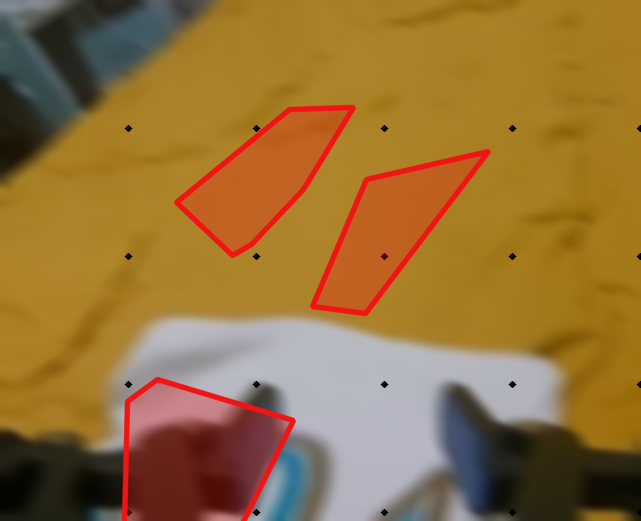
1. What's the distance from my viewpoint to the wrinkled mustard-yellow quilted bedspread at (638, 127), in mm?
369 mm
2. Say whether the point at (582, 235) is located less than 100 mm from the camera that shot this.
no
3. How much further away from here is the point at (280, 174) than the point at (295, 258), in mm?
111 mm
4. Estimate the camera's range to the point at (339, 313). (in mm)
339 mm
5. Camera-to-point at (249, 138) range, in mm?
609 mm
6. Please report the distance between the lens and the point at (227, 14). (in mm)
1120 mm
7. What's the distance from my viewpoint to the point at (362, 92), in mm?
595 mm
